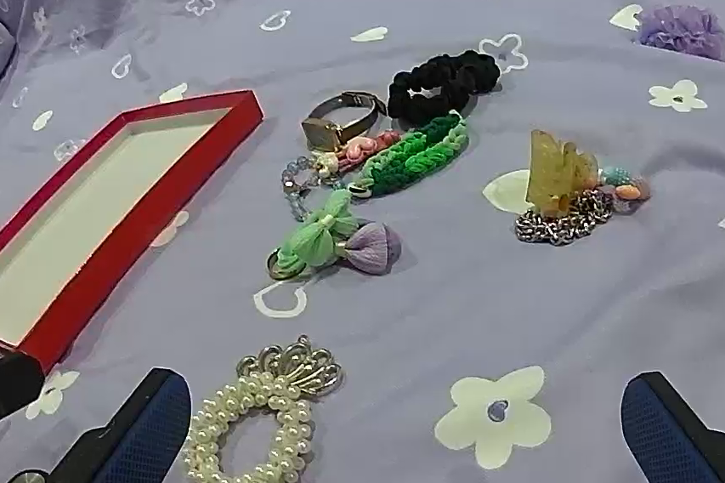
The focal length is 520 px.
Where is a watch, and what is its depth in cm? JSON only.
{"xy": [322, 136], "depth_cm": 37.8}
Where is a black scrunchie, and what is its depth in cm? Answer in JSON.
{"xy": [464, 75], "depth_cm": 36.2}
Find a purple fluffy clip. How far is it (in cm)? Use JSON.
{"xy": [686, 29], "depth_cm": 34.1}
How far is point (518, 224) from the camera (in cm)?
27.7
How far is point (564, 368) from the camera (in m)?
0.19
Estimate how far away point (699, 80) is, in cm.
32.4
